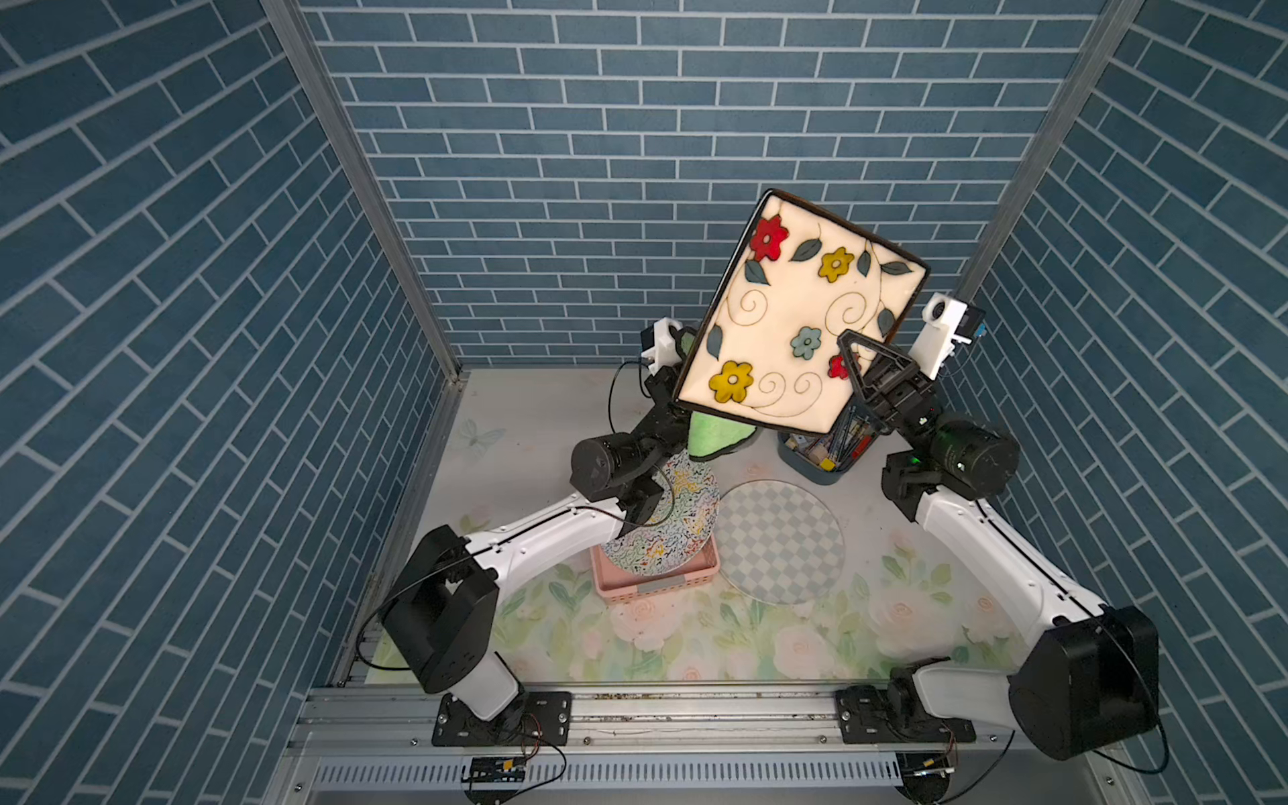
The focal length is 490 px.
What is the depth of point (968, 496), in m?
0.517
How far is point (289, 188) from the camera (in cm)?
73.0
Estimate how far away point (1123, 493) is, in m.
0.722
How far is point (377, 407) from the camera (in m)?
0.945
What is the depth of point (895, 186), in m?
0.922
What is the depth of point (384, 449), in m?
0.979
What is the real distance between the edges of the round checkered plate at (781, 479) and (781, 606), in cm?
24.9
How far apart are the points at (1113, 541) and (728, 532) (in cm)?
58.9
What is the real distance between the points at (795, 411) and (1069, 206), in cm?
68.1
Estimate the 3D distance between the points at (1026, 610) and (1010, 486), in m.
0.620
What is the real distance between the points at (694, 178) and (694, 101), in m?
0.127
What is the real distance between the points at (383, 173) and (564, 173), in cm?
32.7
